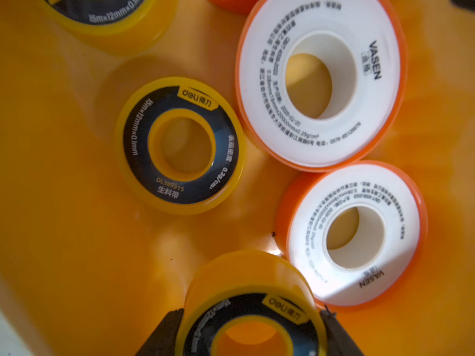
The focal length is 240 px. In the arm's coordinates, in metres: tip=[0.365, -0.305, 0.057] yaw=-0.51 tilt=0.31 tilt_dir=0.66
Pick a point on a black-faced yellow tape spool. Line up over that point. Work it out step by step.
Black-faced yellow tape spool: pixel (171, 99)
Spot straight below the gripper: (245, 327)
Error right in the image ≈ -0.028 m
Error up in the image ≈ 0.085 m
Image right, in the arm's axes = (cos(yaw), sin(yaw)) = (cos(-0.51), sin(-0.51)) = (0.873, -0.488)
Image up, in the arm's axes = (-sin(yaw), cos(yaw)) = (0.488, 0.873)
Move = error right × image right + error up × image up = -0.028 × (0.873, -0.488) + 0.085 × (0.488, 0.873) = (0.017, 0.088) m
Goal = tip + move = (0.365, -0.305) + (0.017, 0.088) = (0.382, -0.217) m
Length of the move = √(0.017² + 0.088²) = 0.090 m
Lined up to begin with (within 0.02 m)? 0.090 ≥ 0.02, so no
